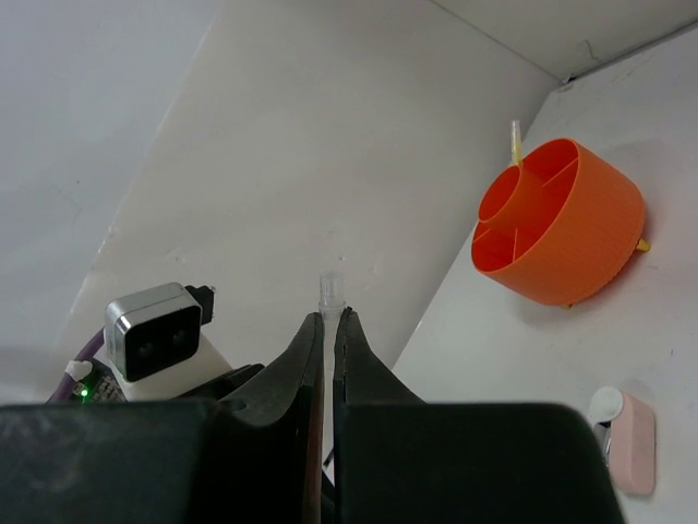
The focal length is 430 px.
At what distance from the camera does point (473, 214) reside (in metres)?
0.770

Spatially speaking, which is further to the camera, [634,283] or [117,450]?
[634,283]

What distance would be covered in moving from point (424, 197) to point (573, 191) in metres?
0.423

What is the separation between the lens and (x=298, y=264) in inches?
29.92

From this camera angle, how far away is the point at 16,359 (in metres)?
0.748

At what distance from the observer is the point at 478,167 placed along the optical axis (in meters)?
0.760

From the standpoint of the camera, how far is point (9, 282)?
28.79 inches

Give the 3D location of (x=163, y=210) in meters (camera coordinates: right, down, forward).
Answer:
(-0.321, -0.093, 0.732)

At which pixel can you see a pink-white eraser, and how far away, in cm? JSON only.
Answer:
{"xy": [626, 425], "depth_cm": 28.4}

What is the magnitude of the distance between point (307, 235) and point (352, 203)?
0.318 ft

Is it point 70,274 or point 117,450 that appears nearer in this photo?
point 117,450

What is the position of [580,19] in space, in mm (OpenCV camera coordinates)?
(315, -338, 585)

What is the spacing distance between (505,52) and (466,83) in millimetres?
86

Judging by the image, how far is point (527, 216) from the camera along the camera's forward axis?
1.266ft

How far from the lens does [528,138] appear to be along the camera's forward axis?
71.7cm

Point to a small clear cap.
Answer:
[329, 286]

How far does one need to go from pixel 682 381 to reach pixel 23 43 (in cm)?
95.8

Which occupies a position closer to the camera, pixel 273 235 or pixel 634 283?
pixel 634 283

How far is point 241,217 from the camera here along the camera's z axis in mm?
742
